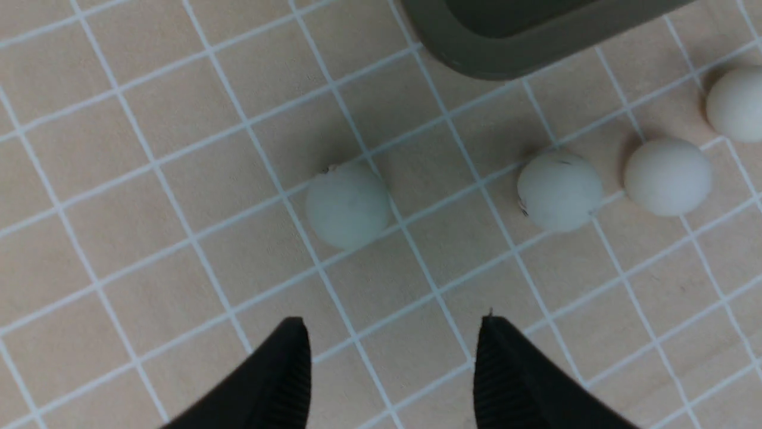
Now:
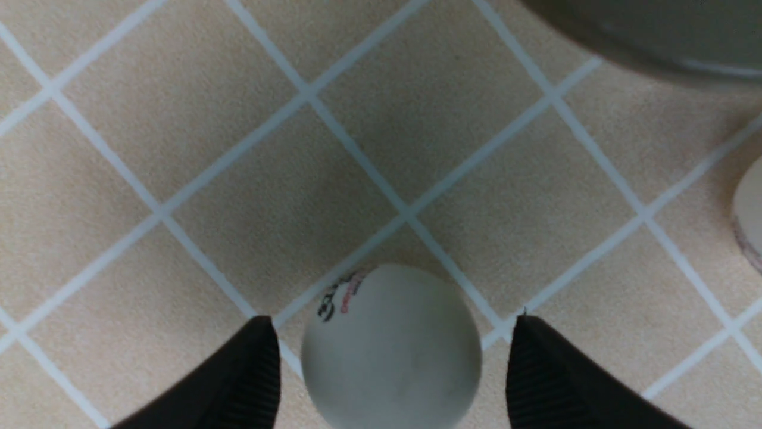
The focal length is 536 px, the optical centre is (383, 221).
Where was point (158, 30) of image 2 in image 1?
[266, 39]
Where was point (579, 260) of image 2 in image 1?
[444, 197]
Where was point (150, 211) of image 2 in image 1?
[239, 121]
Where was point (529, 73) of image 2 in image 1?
[436, 103]
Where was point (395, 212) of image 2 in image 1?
[359, 151]
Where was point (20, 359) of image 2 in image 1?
[151, 178]
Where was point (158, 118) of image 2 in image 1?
[255, 79]
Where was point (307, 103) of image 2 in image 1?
[328, 90]
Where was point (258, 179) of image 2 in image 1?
[297, 119]
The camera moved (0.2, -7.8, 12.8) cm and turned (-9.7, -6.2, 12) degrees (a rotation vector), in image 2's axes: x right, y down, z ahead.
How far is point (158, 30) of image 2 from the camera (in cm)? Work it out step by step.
Same point in image 1: (266, 39)
Lens distortion: small
Without the rotation = (266, 39) rotated by (9.7, 6.2, -12) degrees = (273, -39)
Disparity in x = 273 - 158 = 115 px
Pixels from centre = 273 - 383 = -110 px
Depth = (focal length * move right - pixels from centre * move ahead) / disparity = (536 * 0.2 - (-110) * 12.8) / 115 = (107.2 - (-1408)) / 115 = 1515.2 / 115 = 13.2 cm
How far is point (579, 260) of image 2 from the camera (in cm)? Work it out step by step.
Same point in image 1: (444, 197)
Lens distortion: small
Without the rotation = (444, 197) rotated by (9.7, 6.2, -12) degrees = (489, 85)
Disparity in y = 85 - 260 = -175 px
Pixels from centre = 85 - 221 = -136 px
Depth = (focal length * move down - pixels from centre * move ahead) / disparity = (536 * (-7.8) - (-136) * 12.8) / (-175) = (-4180.8 - (-1740.8)) / (-175) = -2440 / (-175) = 13.9 cm
